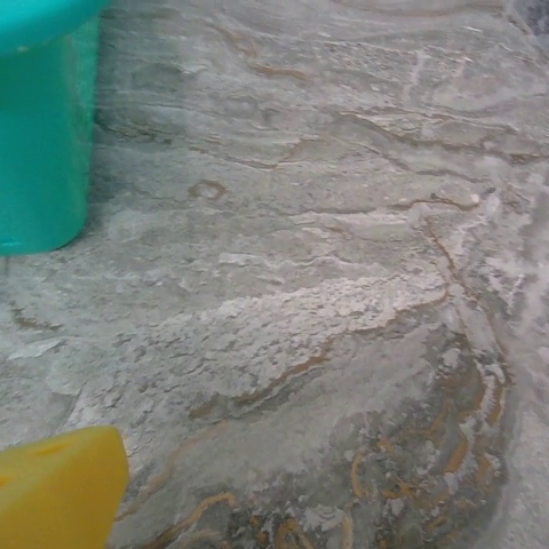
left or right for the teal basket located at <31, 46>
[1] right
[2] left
[2] left
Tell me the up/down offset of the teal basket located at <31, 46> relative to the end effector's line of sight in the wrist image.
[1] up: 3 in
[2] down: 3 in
[1] up: 3 in
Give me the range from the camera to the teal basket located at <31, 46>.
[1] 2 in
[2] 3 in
[2] 3 in
